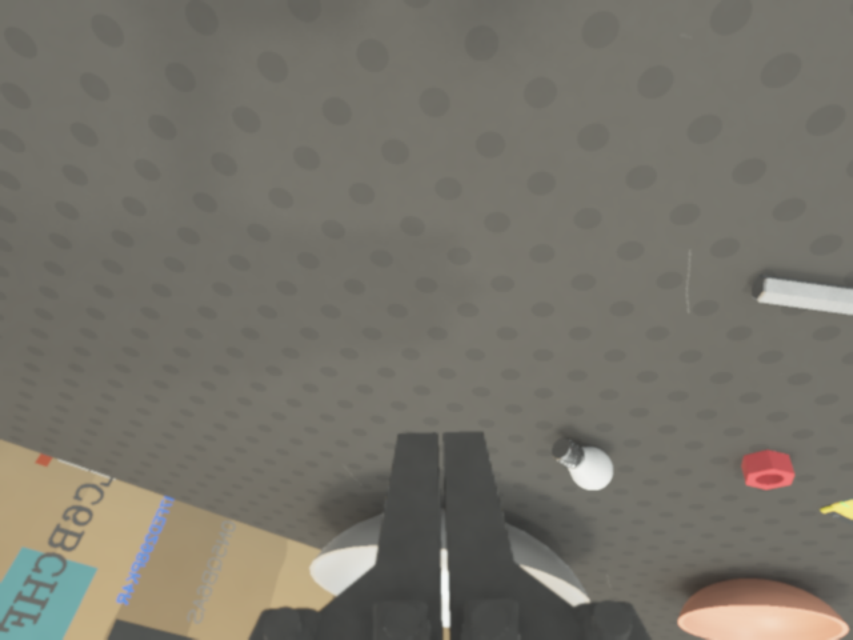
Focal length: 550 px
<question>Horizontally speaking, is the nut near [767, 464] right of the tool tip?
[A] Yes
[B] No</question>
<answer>[A] Yes</answer>
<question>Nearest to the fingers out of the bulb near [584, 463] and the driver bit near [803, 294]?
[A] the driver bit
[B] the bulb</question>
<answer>[A] the driver bit</answer>
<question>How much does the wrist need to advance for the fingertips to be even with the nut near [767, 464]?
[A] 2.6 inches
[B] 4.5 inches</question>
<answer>[B] 4.5 inches</answer>
